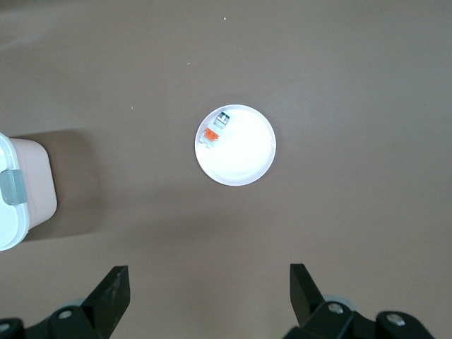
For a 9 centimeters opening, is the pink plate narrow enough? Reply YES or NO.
NO
